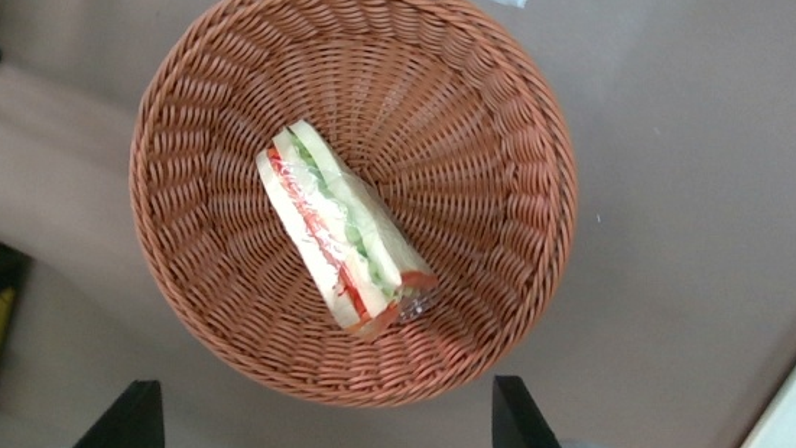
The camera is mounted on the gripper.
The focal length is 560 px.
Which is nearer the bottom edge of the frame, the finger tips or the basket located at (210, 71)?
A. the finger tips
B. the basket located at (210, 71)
A

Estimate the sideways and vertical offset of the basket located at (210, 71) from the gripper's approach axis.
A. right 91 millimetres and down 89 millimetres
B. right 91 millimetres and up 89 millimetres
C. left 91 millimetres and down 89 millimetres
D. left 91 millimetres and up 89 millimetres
D

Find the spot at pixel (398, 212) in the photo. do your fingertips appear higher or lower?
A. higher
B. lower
B

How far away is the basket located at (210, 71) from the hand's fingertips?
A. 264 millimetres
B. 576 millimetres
A

